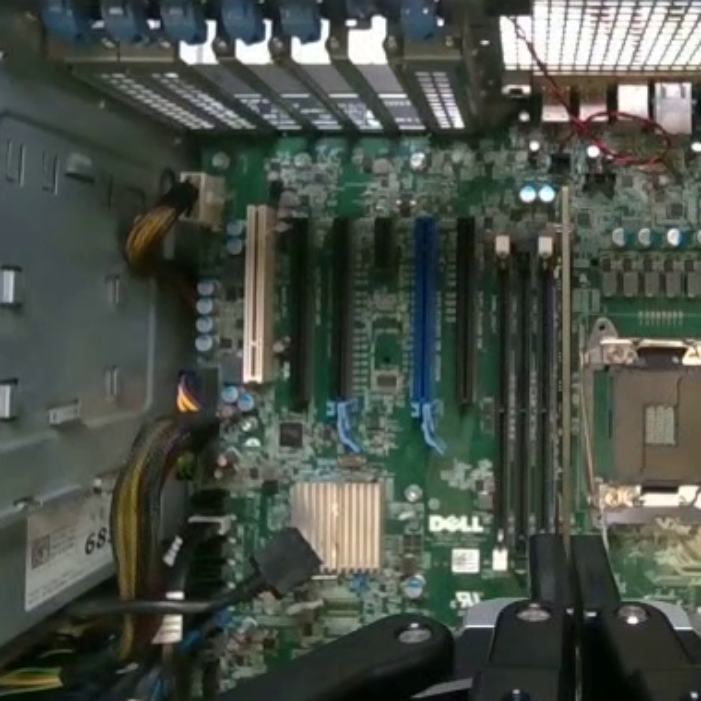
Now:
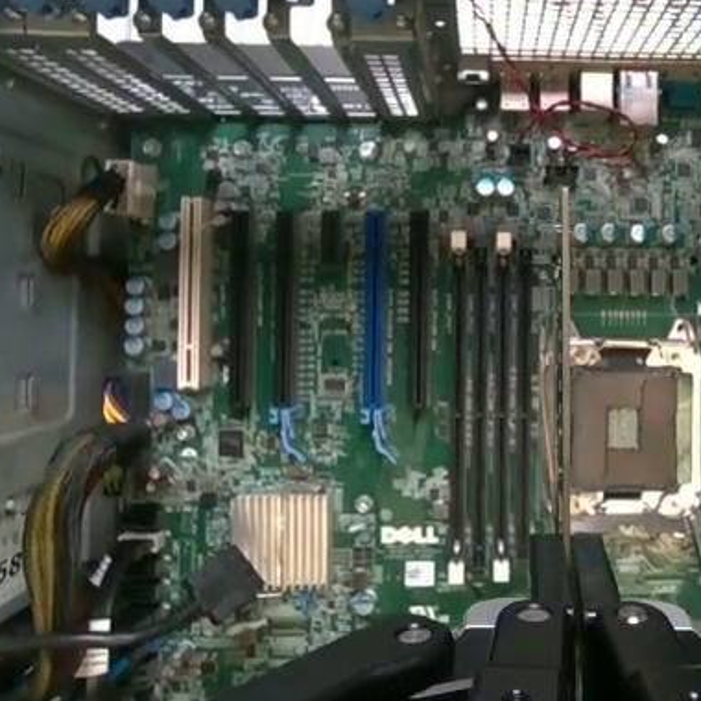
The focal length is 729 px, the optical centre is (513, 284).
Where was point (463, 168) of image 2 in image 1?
[507, 177]
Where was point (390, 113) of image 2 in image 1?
[438, 126]
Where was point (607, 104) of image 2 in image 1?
[643, 114]
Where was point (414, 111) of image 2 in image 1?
[460, 124]
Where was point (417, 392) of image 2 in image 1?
[464, 388]
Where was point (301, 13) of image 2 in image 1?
[359, 36]
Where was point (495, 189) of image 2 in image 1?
[537, 196]
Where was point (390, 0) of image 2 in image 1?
[439, 23]
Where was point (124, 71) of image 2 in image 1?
[199, 91]
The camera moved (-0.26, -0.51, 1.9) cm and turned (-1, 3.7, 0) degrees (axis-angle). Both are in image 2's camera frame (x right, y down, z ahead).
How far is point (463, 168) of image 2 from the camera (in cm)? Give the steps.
Match in image 1: (507, 177)
Lens distortion: small
Without the rotation = (507, 177) rotated by (1, -3.7, 0) degrees = (460, 164)
Disparity in y = 164 - 168 = -4 px, too small to triangulate
Depth by eye: about 34.7 cm
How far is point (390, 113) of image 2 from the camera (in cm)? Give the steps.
Match in image 1: (438, 126)
Lens distortion: small
Without the rotation = (438, 126) rotated by (1, -3.7, 0) degrees = (390, 111)
Disparity in y = 111 - 113 = -2 px, too small to triangulate
Depth by eye: about 32.9 cm
